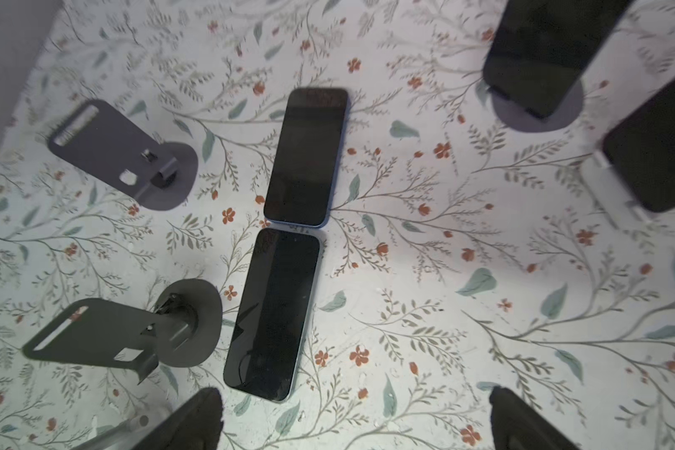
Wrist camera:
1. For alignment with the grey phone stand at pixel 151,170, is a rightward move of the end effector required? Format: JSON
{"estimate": false}
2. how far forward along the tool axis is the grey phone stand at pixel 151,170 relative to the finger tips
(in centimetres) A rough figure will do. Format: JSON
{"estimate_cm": 23}
